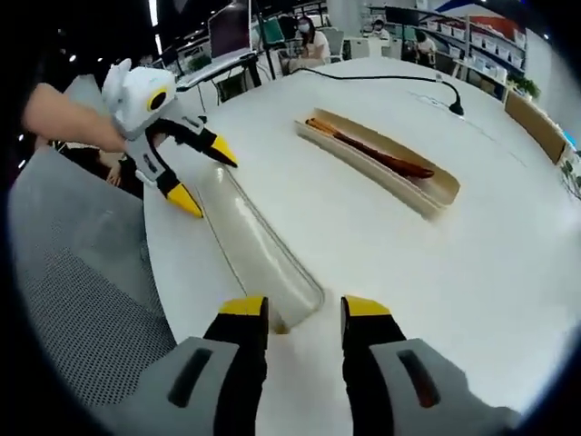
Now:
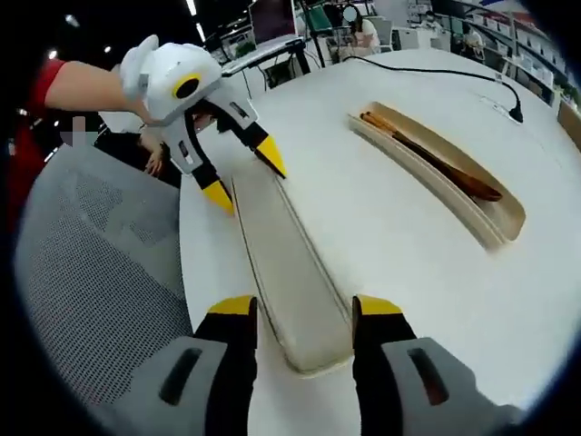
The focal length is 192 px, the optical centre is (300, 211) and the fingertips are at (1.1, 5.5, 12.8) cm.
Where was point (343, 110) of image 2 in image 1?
[291, 118]
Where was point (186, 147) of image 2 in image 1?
[149, 158]
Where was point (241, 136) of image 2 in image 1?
[195, 145]
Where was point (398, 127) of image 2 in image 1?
[340, 129]
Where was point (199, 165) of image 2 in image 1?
[162, 172]
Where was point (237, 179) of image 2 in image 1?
[198, 184]
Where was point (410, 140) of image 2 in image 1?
[350, 138]
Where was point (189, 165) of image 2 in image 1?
[153, 173]
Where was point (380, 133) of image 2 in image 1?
[324, 135]
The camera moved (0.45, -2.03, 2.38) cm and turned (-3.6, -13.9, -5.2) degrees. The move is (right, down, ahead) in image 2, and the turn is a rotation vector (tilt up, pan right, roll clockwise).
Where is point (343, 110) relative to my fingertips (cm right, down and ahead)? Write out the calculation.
Same point in image 1: (291, 118)
Lens distortion: too large to triangulate
Estimated depth ~ 27.1 cm
Right of the camera ~ 6.8 cm
Down from the camera ~ -16.2 cm
From the fingertips = (right, down, depth) - fingertips = (6.8, -16.2, 27.1) - (1.1, 5.5, 12.8) = (5.7, -21.7, 14.3) cm
Is that point where the fingertips would close? no
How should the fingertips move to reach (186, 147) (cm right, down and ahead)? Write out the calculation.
Same point in image 1: (149, 158)
Lens distortion: too large to triangulate
Estimated depth ~ 15.8 cm
Right of the camera ~ -11.3 cm
Down from the camera ~ -6.3 cm
From the fingertips = (right, down, depth) - fingertips = (-11.3, -6.3, 15.8) - (1.1, 5.5, 12.8) = (-12.4, -11.8, 3.0) cm
Is that point where the fingertips would close? no
